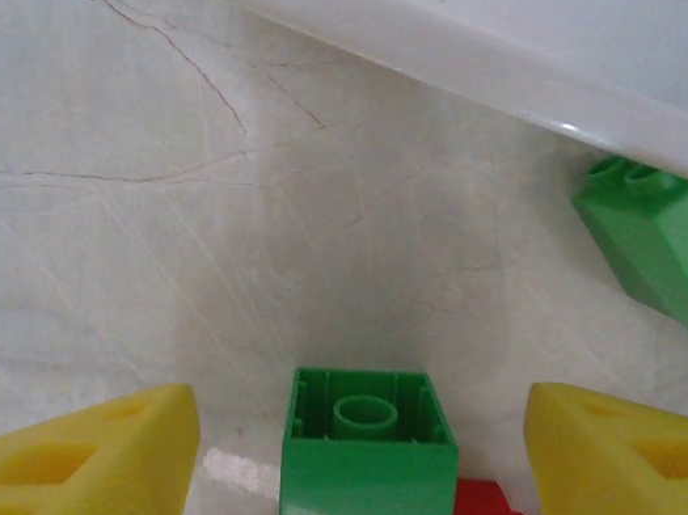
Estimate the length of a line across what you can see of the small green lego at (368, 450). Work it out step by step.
True size ~ 3.2 cm
Edge pixels: (281, 447), (458, 455)
Size in pixels = sqrt((458 - 281)**2 + (455 - 447)**2) = 177 px
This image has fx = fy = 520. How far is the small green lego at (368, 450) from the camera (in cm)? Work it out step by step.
Distance from the camera = focal length * true size / size in pixels = 520 * 3.2 / 177 = 9.4 cm
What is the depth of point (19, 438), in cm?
7.0
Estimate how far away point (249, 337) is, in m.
0.12
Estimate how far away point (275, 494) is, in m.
0.12
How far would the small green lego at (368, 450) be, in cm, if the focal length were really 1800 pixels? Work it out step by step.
Distance from the camera = focal length * true size / size in pixels = 1800 * 3.2 / 177 = 32.5 cm
